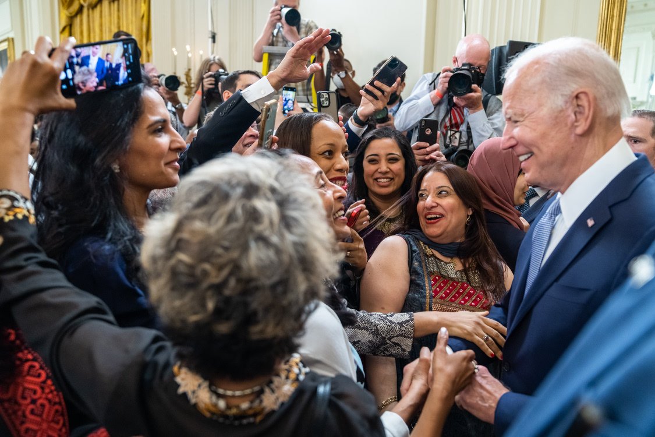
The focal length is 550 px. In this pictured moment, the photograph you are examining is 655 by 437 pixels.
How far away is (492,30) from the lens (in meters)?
4.57

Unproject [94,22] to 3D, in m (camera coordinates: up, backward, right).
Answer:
(3.06, -8.54, -3.63)

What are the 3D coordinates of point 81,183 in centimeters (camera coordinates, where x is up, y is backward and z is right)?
(8, -127, -57)

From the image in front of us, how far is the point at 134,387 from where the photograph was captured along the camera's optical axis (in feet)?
2.59

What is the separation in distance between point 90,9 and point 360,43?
511 centimetres

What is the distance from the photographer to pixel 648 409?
0.61m

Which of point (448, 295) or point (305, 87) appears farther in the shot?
point (305, 87)

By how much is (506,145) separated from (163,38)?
6.93m

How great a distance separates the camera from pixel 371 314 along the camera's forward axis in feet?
5.90

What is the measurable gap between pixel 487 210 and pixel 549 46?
1.08m

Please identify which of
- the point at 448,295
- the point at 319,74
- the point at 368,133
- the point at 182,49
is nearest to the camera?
the point at 448,295

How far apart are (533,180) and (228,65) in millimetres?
6444

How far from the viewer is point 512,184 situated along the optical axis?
8.24ft

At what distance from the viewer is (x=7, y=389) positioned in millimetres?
925

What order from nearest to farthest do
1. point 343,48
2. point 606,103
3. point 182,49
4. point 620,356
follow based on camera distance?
1. point 620,356
2. point 606,103
3. point 343,48
4. point 182,49

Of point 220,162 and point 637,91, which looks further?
point 637,91

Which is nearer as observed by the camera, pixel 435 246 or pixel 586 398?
pixel 586 398

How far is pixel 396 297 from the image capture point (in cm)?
194

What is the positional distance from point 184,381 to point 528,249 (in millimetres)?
1078

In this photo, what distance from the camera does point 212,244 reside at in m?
0.70

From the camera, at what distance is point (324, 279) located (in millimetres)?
1542

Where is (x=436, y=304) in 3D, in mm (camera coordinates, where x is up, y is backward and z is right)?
(-308, -1964, 393)

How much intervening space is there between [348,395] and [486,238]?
58.4 inches
